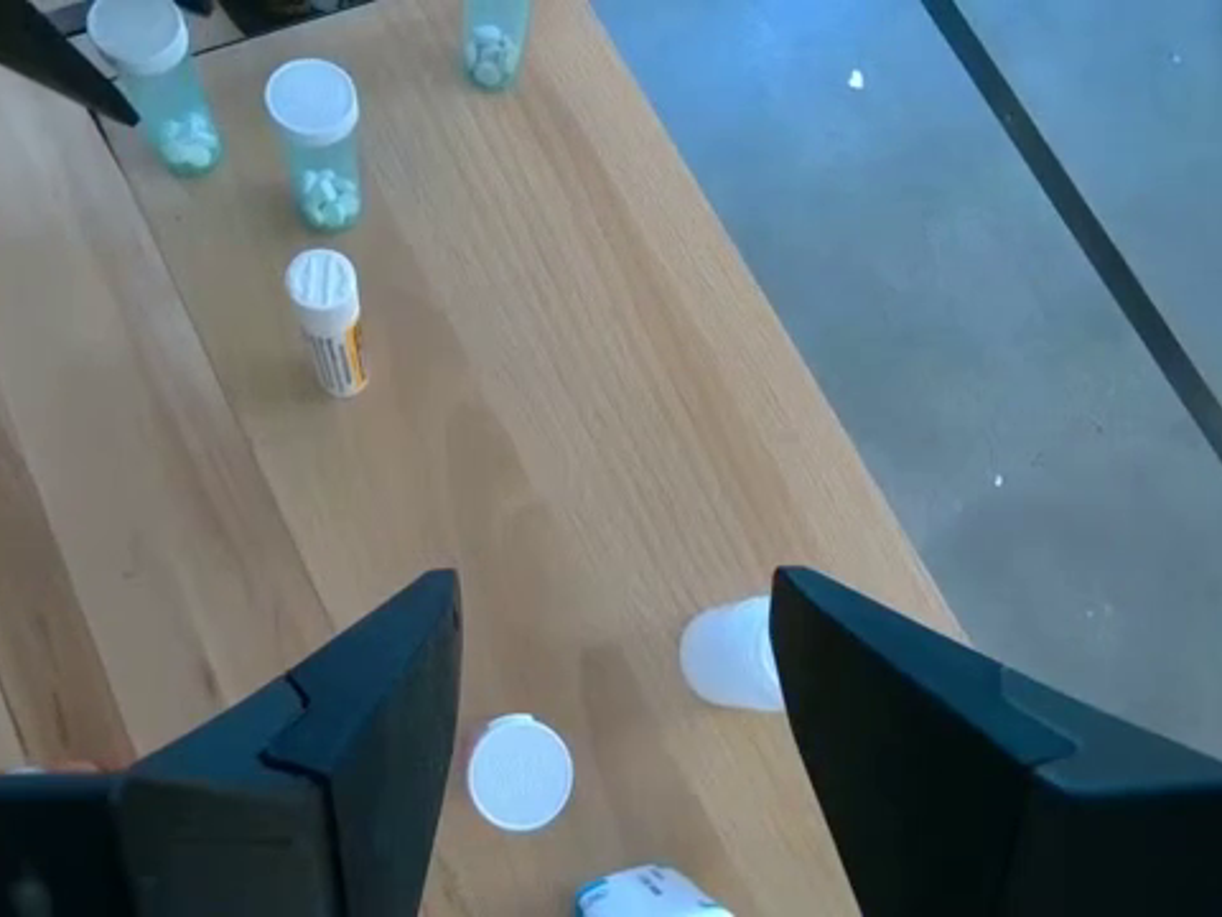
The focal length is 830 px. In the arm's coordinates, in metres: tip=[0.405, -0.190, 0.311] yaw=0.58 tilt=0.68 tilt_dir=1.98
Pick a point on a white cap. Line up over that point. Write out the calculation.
White cap: at (523, 770)
Where the gripper would land: (514, 674)
Gap right in the picture ≈ -0.003 m
Gap up in the picture ≈ -0.027 m
Picture right, in the arm's axes = (cos(yaw), sin(yaw)) = (cos(0.58), sin(0.58)) = (0.836, 0.548)
Picture up, in the arm's axes = (-sin(yaw), cos(yaw)) = (-0.548, 0.836)
Move = gap right × picture right + gap up × picture up = -0.003 × (0.836, 0.548) + (-0.027) × (-0.548, 0.836) = (0.012, -0.024) m
New position = tip + move = (0.405, -0.190) + (0.012, -0.024) = (0.417, -0.214) m
Length of the move = √(0.012² + (-0.024)²) = 0.027 m
Lined up before the move (within 0.02 m)? 0.027 ≥ 0.02, so no
